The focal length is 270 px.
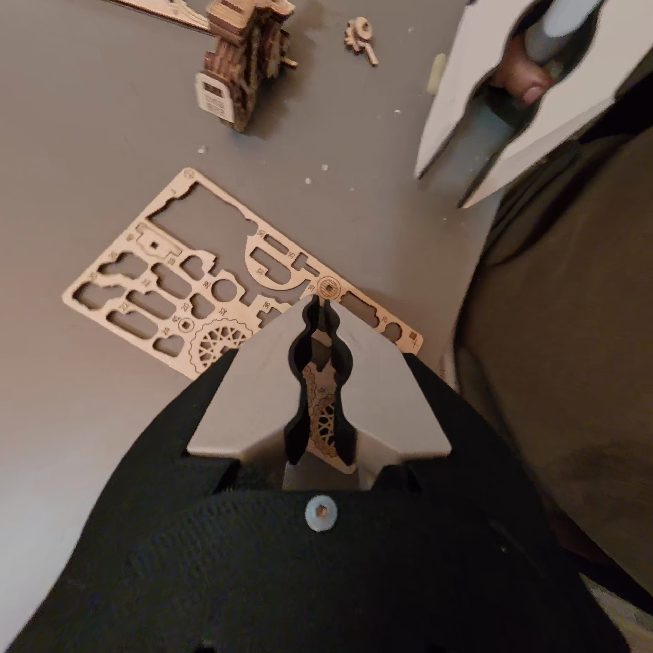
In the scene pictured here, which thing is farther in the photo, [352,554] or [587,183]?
[587,183]

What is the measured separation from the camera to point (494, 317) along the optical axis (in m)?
0.209

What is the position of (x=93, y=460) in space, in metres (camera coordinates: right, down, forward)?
(-0.104, 0.060, 0.123)

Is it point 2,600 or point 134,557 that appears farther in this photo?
point 2,600

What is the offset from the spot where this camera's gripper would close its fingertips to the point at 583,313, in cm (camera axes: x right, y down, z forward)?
(17.2, 0.5, 3.1)

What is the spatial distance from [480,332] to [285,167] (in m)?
0.183

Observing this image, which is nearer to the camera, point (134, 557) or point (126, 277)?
point (134, 557)

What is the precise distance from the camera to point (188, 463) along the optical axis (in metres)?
0.062

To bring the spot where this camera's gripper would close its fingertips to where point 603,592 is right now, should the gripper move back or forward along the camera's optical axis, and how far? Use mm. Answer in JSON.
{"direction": "forward", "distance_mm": 45}

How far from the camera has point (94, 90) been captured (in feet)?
0.467

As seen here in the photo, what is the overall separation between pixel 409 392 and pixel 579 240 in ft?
0.686

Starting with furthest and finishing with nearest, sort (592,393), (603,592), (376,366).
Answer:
(603,592) > (592,393) > (376,366)

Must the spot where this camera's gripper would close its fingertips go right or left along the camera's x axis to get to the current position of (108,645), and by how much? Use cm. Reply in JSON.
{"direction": "left", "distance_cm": 2.9}

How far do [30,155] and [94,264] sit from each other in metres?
0.061

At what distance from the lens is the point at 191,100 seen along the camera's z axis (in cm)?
15.5

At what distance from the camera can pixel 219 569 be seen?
0.043m

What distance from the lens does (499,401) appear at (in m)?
0.205

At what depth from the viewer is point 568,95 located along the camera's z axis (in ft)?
0.375

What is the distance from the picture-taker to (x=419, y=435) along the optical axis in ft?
0.224

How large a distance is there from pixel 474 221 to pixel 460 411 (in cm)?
16.9

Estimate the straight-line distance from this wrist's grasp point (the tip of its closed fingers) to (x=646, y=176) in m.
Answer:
0.239

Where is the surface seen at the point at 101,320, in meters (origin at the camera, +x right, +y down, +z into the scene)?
(-0.107, -0.003, 0.130)

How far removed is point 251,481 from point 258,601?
20mm

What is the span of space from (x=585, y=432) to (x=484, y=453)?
0.558 ft

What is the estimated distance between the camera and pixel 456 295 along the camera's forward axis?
18.3 cm

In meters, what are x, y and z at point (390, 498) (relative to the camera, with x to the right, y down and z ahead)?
(0.012, 0.033, 0.052)

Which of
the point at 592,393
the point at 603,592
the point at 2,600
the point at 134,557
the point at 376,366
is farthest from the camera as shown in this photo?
the point at 603,592
